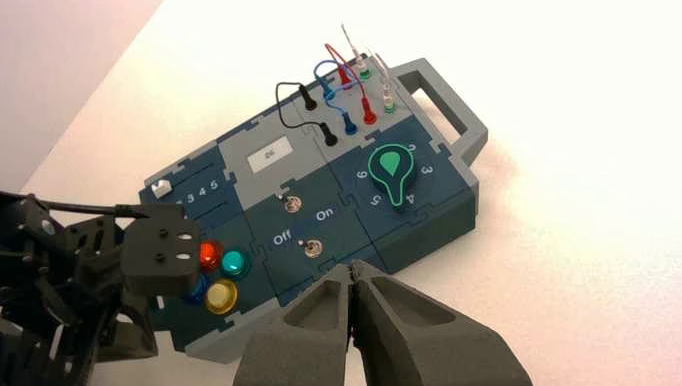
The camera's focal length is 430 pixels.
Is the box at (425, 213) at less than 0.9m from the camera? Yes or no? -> yes
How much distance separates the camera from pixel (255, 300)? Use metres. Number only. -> 0.396
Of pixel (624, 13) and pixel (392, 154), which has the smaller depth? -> pixel (392, 154)
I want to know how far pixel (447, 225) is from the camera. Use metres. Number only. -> 0.411
